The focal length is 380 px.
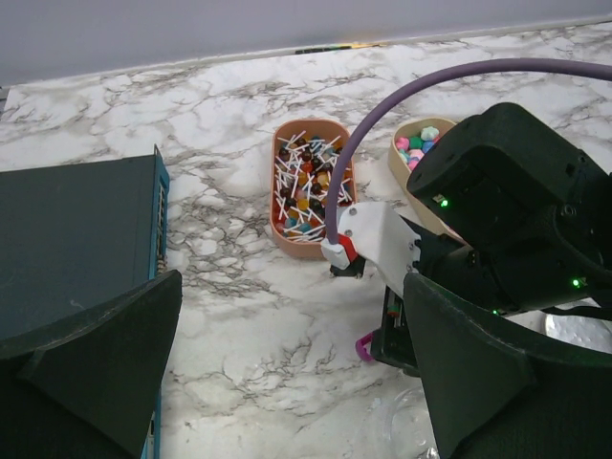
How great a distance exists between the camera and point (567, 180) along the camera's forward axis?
19.0cm

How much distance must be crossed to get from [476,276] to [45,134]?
1.977 feet

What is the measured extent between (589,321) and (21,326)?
59.9cm

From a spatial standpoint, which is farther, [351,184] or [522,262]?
[351,184]

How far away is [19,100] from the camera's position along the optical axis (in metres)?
0.573

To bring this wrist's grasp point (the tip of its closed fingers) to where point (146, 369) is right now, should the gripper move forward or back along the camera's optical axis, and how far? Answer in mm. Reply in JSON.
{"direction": "back", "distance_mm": 33}

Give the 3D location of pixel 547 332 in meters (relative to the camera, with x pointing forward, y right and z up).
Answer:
(0.410, 0.264, -0.109)

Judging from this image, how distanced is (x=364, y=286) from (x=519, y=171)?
0.886ft

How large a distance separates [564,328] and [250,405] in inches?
13.86

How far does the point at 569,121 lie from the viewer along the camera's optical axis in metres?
0.570

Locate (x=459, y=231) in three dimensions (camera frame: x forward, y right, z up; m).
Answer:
(0.223, 0.090, 0.001)

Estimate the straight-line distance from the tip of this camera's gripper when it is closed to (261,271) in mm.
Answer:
297

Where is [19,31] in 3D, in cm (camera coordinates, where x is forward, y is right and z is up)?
(54.9, -42.7, 30.0)

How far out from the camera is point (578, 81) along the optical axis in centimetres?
61.7

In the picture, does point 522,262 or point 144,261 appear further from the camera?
point 144,261

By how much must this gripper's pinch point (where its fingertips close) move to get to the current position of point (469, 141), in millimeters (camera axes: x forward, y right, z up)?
(45, 91, 67)

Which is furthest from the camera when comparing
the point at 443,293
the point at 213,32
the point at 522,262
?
the point at 213,32

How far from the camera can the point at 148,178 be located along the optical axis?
45.0 cm

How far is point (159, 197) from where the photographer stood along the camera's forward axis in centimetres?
45.4

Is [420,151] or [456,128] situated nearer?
[456,128]

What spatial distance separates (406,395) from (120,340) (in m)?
0.343

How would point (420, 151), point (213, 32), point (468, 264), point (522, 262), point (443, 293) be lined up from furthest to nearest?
point (213, 32) → point (420, 151) → point (468, 264) → point (522, 262) → point (443, 293)

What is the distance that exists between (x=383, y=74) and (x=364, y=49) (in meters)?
0.070

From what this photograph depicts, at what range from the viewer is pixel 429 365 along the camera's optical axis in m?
0.119

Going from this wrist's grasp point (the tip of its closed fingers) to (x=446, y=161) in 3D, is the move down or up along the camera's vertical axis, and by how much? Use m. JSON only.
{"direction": "up", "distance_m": 0.059}

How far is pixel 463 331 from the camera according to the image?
93mm

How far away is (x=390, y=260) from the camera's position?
0.262m
